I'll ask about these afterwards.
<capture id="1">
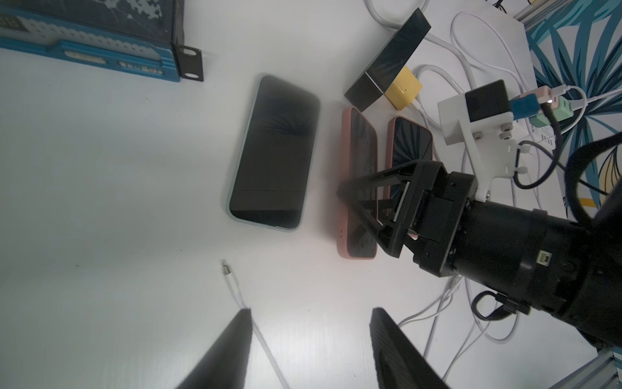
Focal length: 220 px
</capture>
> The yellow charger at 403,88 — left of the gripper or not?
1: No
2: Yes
1
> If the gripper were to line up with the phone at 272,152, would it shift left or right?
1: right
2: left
2
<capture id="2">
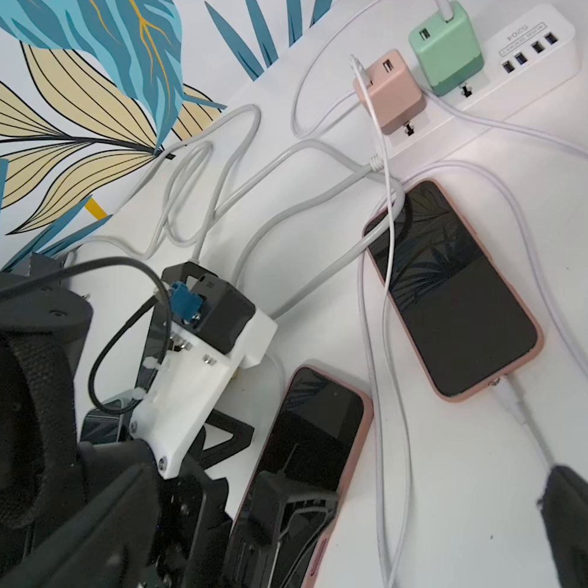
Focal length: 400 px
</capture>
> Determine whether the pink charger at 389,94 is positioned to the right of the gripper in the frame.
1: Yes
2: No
1
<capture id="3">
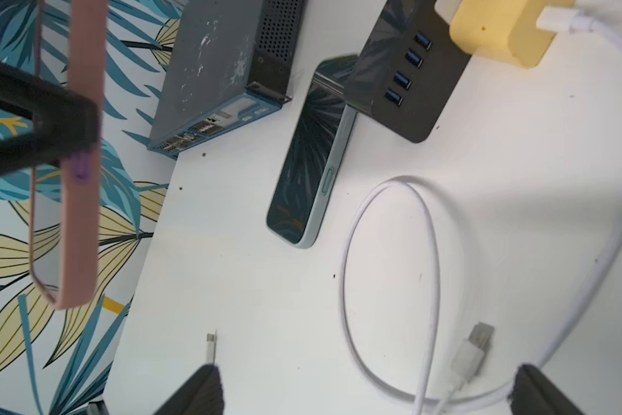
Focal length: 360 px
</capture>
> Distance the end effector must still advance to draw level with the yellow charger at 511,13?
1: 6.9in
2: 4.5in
2
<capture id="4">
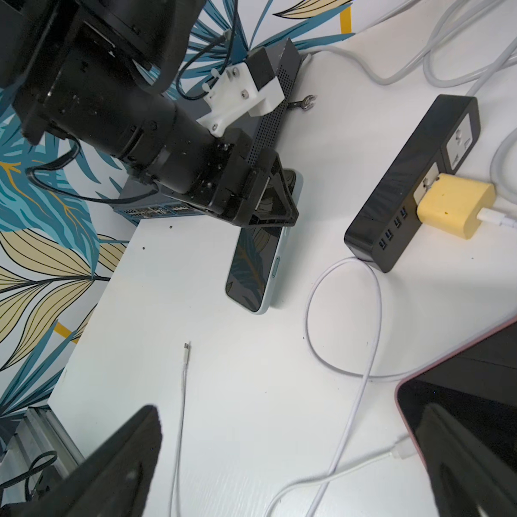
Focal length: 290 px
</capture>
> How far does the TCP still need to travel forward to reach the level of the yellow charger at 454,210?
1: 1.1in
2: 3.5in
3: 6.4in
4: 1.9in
3
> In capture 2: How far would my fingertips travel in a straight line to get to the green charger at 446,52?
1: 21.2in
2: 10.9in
2
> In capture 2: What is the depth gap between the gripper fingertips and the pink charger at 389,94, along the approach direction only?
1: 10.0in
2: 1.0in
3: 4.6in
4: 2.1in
1
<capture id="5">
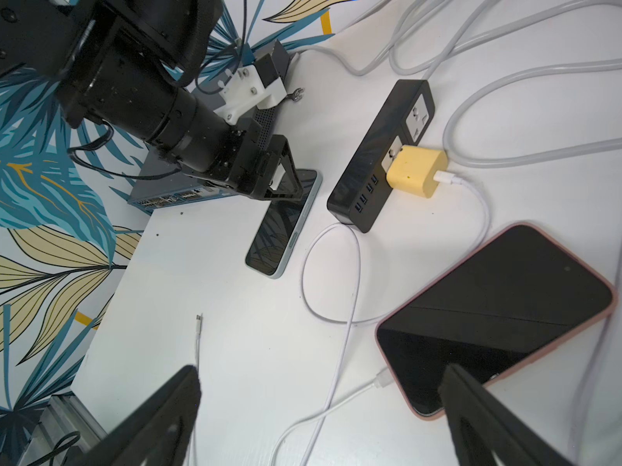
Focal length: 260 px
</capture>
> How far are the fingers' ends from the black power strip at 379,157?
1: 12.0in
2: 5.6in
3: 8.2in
3
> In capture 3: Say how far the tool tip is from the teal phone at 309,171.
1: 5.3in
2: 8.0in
2
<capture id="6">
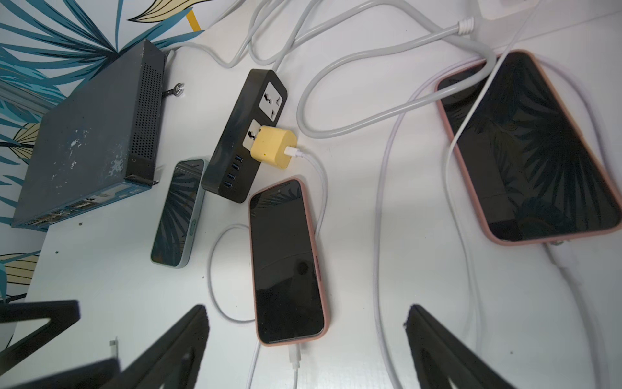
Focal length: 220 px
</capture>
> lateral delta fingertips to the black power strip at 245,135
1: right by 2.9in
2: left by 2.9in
2
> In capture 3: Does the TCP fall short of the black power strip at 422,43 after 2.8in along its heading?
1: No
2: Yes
2
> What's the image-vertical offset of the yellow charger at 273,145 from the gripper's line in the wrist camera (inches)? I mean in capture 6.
Up by 0.7in
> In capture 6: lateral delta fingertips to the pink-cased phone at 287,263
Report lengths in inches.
Left by 0.8in
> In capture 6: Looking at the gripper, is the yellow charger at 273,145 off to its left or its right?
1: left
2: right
1
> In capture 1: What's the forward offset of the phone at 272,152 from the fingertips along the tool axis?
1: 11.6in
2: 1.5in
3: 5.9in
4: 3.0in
3
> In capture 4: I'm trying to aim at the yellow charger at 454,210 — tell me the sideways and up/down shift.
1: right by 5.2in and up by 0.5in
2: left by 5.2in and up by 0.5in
1
